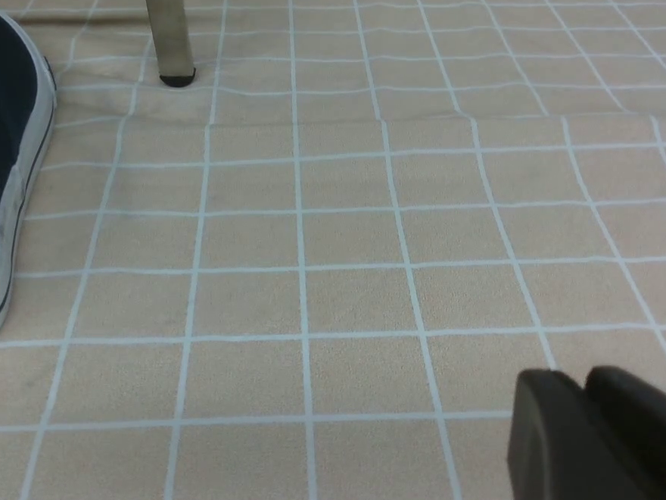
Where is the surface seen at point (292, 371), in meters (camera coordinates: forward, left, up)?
(0.269, 0.016, -0.048)

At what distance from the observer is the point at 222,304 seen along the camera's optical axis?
29.3cm

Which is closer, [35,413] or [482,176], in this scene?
[35,413]

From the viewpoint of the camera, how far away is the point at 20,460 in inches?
9.30

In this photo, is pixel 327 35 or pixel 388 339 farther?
pixel 327 35

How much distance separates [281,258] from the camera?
314 mm

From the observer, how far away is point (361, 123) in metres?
0.395

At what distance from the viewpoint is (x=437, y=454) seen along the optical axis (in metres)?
0.246

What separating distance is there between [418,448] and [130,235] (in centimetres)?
16.7

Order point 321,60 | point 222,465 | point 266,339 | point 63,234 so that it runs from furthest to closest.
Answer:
point 321,60 → point 63,234 → point 266,339 → point 222,465

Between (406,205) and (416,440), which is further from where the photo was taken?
(406,205)

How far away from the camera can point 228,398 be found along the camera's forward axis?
10.19 inches

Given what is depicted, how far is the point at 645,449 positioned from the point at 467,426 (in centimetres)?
15.6

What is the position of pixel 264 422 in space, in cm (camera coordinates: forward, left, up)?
(25.2, 2.5, -6.4)

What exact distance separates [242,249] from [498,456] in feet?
0.468

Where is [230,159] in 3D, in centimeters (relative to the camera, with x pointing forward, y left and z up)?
(36.8, 5.5, 4.9)

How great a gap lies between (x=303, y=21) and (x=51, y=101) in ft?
0.637

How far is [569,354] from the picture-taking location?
0.282 metres

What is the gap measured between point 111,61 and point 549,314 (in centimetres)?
31.4

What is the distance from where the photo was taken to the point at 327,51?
458mm

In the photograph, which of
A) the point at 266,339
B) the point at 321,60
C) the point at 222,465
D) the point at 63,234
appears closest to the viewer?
the point at 222,465

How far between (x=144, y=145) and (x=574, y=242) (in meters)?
0.227

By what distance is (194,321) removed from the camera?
28.6 cm
